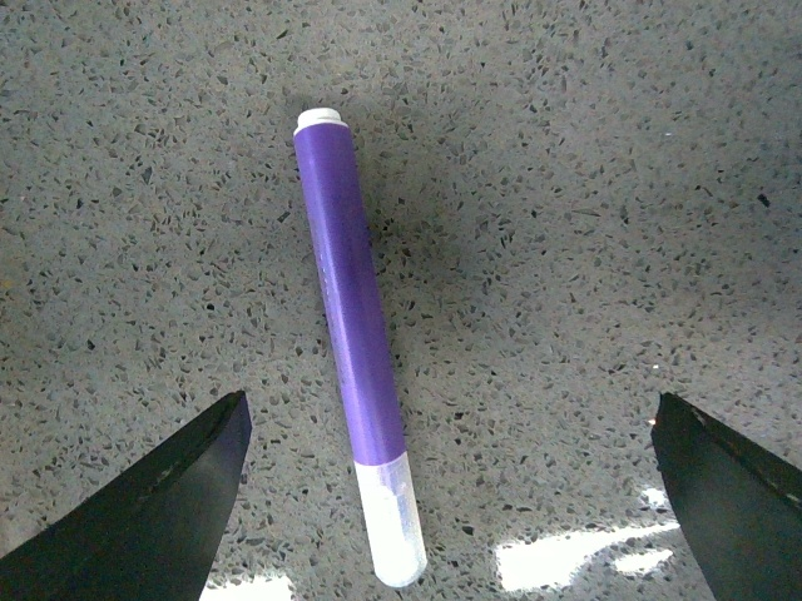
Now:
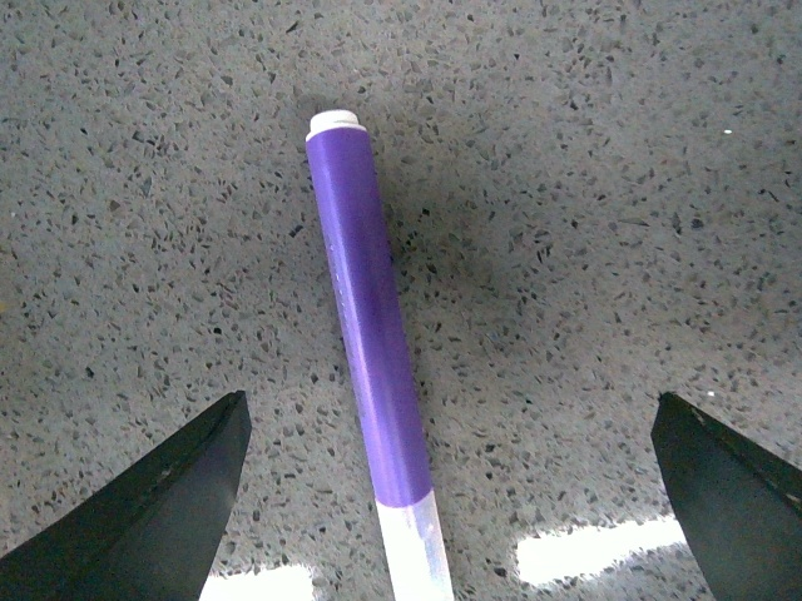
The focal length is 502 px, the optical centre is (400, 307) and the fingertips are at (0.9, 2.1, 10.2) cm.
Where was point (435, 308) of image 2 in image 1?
[409, 288]
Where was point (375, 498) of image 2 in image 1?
[353, 461]
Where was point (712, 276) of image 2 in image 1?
[655, 261]
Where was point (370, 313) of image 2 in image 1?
[350, 292]
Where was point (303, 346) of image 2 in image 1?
[289, 321]
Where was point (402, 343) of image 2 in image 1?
[380, 319]
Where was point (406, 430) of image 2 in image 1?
[382, 397]
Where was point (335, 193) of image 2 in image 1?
[319, 182]
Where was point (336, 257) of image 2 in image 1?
[320, 240]
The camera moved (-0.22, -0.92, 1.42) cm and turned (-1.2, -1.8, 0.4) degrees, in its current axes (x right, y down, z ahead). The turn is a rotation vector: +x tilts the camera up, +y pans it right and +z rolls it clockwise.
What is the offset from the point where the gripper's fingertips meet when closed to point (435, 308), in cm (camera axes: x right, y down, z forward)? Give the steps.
In image 1: (409, 288)
Lens distortion: small
With the camera's turn undone = (409, 288) rotated by (1.2, 1.8, -0.4) degrees = (425, 277)
Parallax in y = 277 - 308 = -31 px
Pixels from centre = 277 - 307 = -30 px
Depth = (focal length * move down - pixels from centre * move ahead) / parallax = (502 * (-0.92) - (-30) * 1.42) / (-31) = (-461.84 - (-42.6)) / (-31) = -419.24 / (-31) = 13.5 cm
Right of the camera = (x - centre x) * depth / focal length = (435 - 400) * 13.5 / 502 = 0.9 cm
Down from the camera = (y - centre y) * depth / focal length = (308 - 307) * 13.5 / 502 = 0.0 cm
Offset = (right, down, depth) - fingertips = (0.9, 0.0, 13.5) - (0.9, 2.1, 10.2) = (0.0, -2.1, 3.3) cm
Between the fingers? no
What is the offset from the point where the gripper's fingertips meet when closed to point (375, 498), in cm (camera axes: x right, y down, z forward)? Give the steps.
In image 1: (353, 461)
Lens distortion: small
With the camera's turn undone = (353, 461) rotated by (1.2, 1.8, -0.4) degrees = (370, 449)
Parallax in y = 449 - 498 = -49 px
Pixels from centre = 449 - 307 = 142 px
Depth = (focal length * move down - pixels from centre * move ahead) / parallax = (502 * (-0.92) - 142 * 1.42) / (-49) = (-461.84 - 201.64) / (-49) = -663.48 / (-49) = 13.5 cm
Right of the camera = (x - centre x) * depth / focal length = (375 - 400) * 13.5 / 502 = -0.7 cm
Down from the camera = (y - centre y) * depth / focal length = (498 - 307) * 13.5 / 502 = 5.1 cm
Offset = (right, down, depth) - fingertips = (-0.7, 5.1, 13.5) - (0.9, 2.1, 10.2) = (-1.6, 3.0, 3.3) cm
Between the fingers? no
